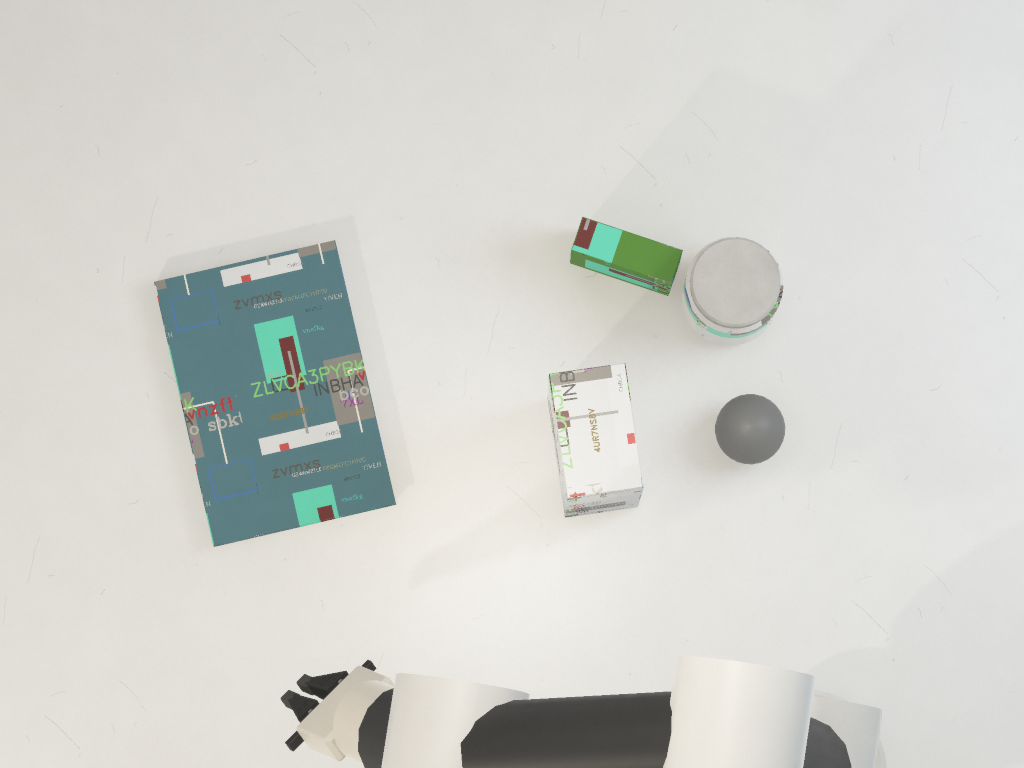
Taking depth into account, what's the distance between the jar near column 732, row 291 and the box near column 595, row 440? Roughly is fine.
roughly 18 cm

Estimate depth: the ball near column 750, row 429. Roughly is fine.
roughly 336 cm

dist the ball near column 750, row 429 to the book near column 274, row 393? Roughly is fine.
roughly 39 cm

What's the distance to the book near column 274, row 393 from the camera position? Roughly is fine.
roughly 341 cm

